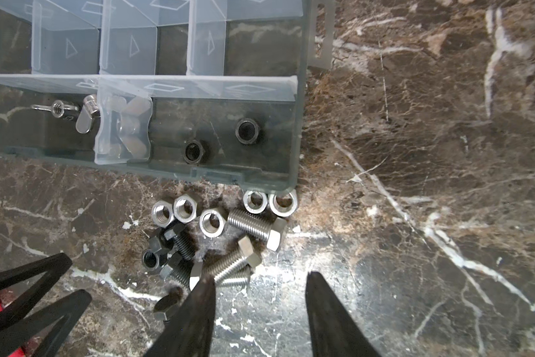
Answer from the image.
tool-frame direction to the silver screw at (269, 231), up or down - down
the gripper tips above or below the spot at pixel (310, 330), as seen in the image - above
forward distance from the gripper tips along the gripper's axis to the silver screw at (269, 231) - 6.9 centimeters
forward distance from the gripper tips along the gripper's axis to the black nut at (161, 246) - 8.3 centimeters
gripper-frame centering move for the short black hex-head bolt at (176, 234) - 7.5 centimeters left and 5.6 centimeters down
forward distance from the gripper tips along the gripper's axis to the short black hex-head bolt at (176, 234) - 8.7 centimeters
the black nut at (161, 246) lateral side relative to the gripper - left
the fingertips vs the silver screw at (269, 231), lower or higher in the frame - lower
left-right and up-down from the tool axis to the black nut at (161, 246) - 8.9 centimeters left and 6.6 centimeters down
